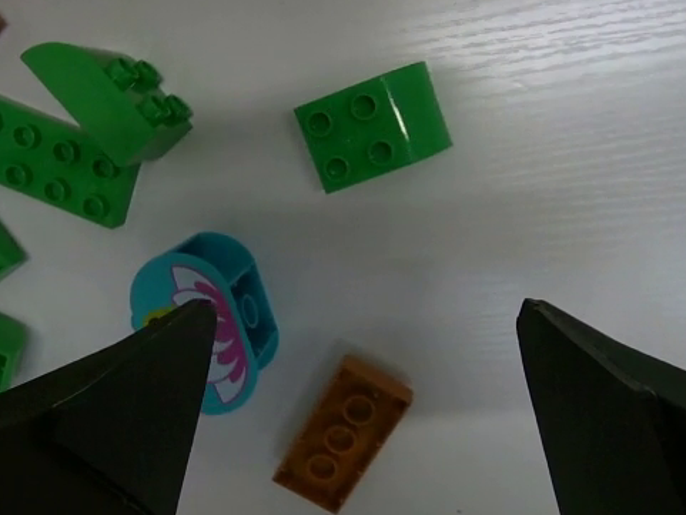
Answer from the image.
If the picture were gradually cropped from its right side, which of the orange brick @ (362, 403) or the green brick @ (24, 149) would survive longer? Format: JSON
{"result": "the green brick"}
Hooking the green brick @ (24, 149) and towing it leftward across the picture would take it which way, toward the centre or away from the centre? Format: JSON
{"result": "away from the centre"}
